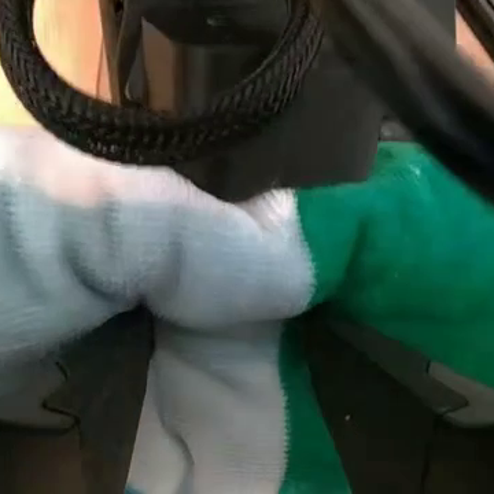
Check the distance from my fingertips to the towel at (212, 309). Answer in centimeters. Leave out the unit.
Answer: 2.0
